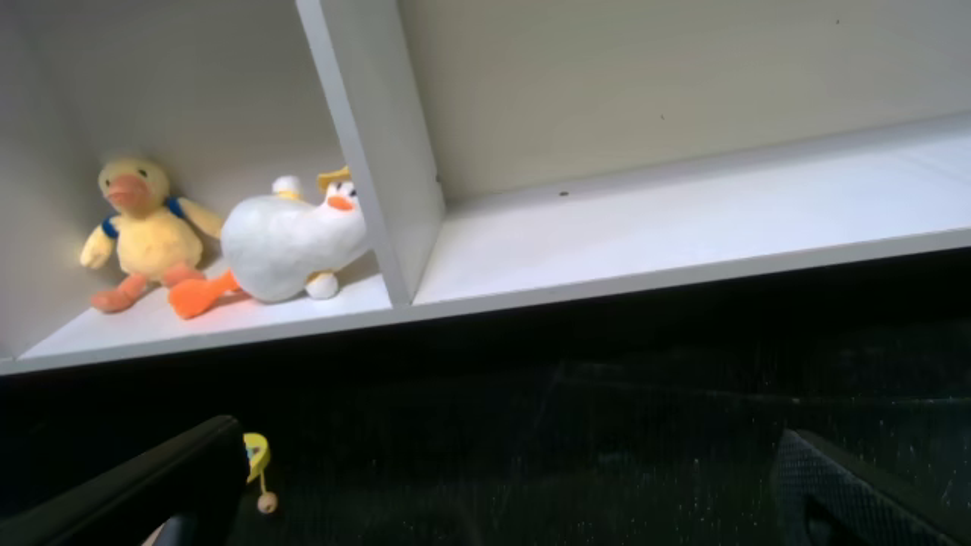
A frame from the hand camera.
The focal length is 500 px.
Prompt: I'm trying to aim at the white divider at column 358, row 47 — tell me the sideways and up/down shift. In cm, please.
Response: left by 7.9 cm, up by 5.7 cm

Prompt: Tell me how much farther the gripper must advance to line up with the white duck plush at column 295, row 241. In cm, please.
Response: 23.9 cm

Prompt: Could you estimate how far the yellow duck plush at column 160, row 244 is from the fingertips of the gripper, in cm?
Response: 44.1 cm

Prompt: How far should the hand move laterally to line up with the white duck plush at column 295, row 241, in cm?
Response: left by 13.3 cm

Prompt: How far away along the pointing direction is the white divider at column 358, row 47 from the gripper fingertips, in cm?
Response: 25.5 cm

